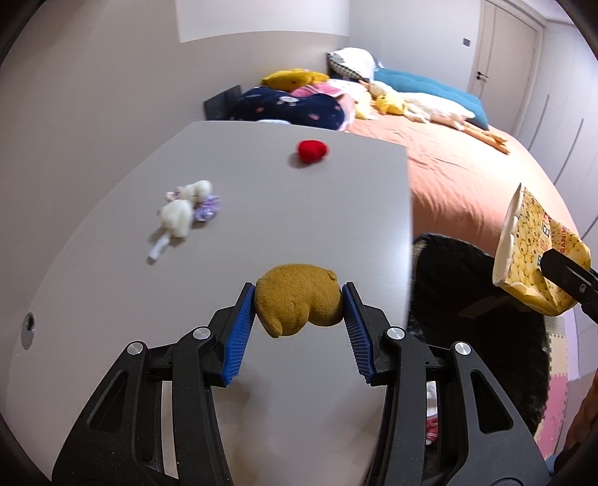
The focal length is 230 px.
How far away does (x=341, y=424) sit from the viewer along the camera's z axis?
12.9cm

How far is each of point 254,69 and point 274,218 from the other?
0.682m

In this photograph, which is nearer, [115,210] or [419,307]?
[115,210]

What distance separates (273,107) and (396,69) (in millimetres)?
2566

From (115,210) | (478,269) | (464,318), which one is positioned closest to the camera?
(115,210)

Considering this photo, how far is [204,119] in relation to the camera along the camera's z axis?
1.689 feet

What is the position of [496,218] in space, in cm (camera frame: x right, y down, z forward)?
(80.0, -8.0, 69.6)

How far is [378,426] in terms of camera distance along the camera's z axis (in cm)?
12.6

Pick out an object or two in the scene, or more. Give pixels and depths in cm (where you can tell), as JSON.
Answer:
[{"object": "red plush", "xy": [312, 151], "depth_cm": 32.0}, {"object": "cup", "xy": [530, 254]}, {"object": "grey table", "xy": [261, 209], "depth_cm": 27.2}, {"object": "brown plush toy", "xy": [299, 303], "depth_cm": 10.0}, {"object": "small white plush", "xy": [185, 209], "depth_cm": 23.5}]

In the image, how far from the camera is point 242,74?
1.909 ft

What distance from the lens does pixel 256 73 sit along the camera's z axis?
0.649 meters

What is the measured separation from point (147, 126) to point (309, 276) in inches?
18.78

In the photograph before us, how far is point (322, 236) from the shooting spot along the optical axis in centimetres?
24.5

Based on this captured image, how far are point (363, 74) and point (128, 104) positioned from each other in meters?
1.683

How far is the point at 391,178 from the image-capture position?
12.34 inches

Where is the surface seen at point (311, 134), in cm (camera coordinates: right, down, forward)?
(1.8, -19.1, 39.8)

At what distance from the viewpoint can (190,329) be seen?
17.7 cm

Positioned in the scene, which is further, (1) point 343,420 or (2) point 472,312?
(2) point 472,312
